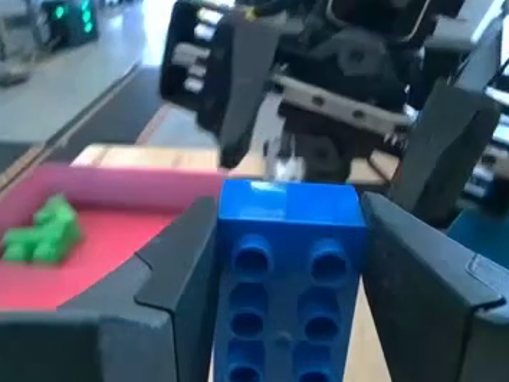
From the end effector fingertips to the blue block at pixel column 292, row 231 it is 0.015 meters.
